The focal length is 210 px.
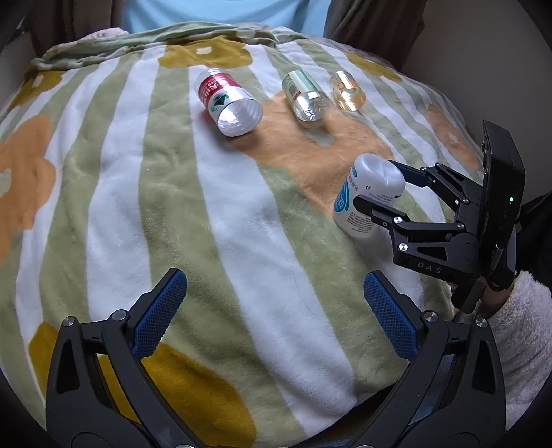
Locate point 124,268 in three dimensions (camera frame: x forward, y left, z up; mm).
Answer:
(145, 131, -47)

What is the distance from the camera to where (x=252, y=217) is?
0.648 feet

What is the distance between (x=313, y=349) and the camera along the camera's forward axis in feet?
0.46

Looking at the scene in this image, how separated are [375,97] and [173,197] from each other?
0.54 metres

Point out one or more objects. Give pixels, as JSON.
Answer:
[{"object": "fluffy white sleeve", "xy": [517, 320]}]

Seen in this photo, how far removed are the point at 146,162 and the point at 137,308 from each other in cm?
19.5

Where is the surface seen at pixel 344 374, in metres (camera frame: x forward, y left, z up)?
(0.133, -0.058, -0.134)

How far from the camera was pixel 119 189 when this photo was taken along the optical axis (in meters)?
0.18

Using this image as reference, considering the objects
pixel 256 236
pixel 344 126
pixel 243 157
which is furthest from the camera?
pixel 344 126

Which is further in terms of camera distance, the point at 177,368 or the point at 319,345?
the point at 319,345

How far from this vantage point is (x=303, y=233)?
8.00 inches

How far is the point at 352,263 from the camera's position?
19.6 cm

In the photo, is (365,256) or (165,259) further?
(365,256)

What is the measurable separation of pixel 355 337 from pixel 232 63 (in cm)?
53.2

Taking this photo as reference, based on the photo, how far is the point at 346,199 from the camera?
7.96 inches

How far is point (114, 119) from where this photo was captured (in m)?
0.24

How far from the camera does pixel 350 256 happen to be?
20.0cm

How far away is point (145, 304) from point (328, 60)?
649 millimetres
